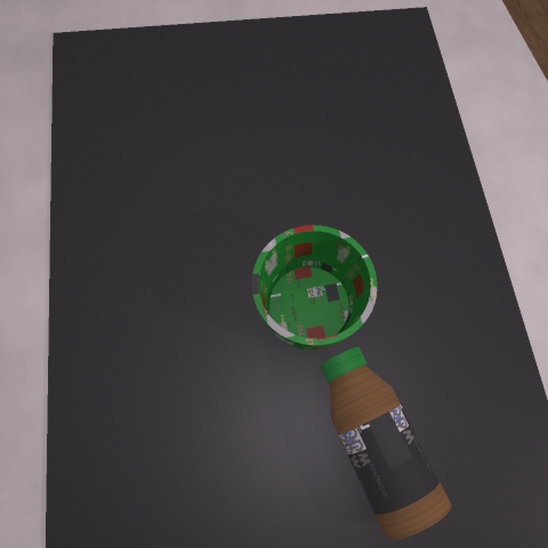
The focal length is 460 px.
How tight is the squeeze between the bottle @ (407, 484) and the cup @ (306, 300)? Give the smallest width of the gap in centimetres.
0.7
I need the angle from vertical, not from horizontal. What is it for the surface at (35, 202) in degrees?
90
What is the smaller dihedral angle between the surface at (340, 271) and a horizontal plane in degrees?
82
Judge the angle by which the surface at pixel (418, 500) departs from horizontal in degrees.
3
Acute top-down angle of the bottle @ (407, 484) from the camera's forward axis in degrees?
22
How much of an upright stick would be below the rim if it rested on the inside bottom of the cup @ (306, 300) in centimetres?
5.6
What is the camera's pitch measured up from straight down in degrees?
18
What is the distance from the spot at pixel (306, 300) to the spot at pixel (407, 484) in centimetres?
14.4
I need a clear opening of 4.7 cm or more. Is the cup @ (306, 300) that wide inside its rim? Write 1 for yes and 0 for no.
1
